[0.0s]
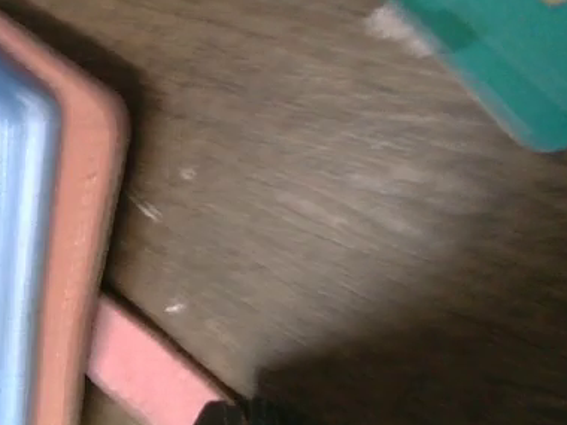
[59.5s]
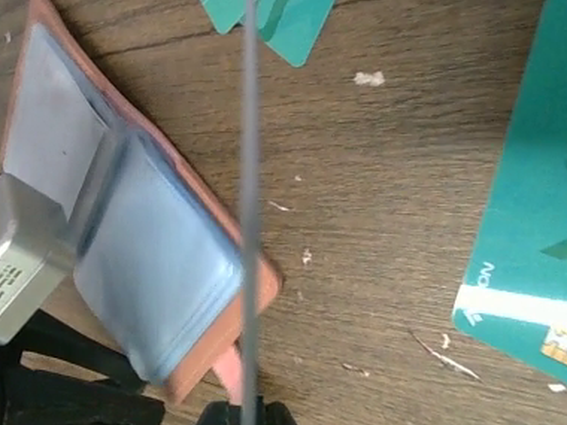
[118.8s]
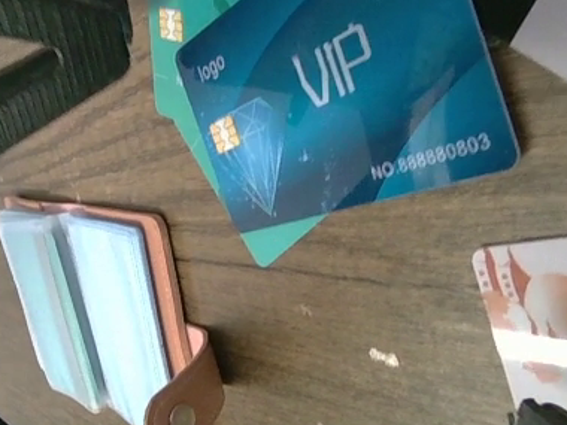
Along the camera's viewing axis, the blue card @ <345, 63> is 12.1 cm out.
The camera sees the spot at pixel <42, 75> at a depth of 12.8 cm.
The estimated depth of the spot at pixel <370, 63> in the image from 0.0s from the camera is 6.4 cm.
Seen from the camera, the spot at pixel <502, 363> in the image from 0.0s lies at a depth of 6.8 cm.
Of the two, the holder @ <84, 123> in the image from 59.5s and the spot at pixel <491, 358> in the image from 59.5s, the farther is the holder @ <84, 123> in the image from 59.5s.
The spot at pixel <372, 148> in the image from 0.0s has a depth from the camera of 6.8 cm.
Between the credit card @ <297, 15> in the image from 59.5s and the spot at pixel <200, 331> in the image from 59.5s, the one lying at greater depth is the spot at pixel <200, 331> in the image from 59.5s.
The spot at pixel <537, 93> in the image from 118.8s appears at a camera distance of 9.9 cm.
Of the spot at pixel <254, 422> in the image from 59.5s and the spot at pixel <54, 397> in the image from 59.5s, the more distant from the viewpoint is the spot at pixel <54, 397> in the image from 59.5s.
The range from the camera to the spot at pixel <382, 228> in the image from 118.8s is 13.0 cm.
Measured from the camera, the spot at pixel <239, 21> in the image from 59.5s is 17.6 cm away.
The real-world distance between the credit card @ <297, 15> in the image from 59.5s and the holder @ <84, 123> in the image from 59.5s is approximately 10.6 cm.
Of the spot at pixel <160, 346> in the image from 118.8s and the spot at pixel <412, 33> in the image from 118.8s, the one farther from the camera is the spot at pixel <160, 346> in the image from 118.8s.
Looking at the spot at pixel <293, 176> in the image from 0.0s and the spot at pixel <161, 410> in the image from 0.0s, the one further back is the spot at pixel <161, 410> in the image from 0.0s.
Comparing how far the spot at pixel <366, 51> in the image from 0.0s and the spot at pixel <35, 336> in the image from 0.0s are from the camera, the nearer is the spot at pixel <366, 51> in the image from 0.0s.
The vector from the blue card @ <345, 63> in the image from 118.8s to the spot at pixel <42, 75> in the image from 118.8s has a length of 6.7 cm.
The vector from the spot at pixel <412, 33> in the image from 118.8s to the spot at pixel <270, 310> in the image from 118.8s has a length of 9.0 cm.
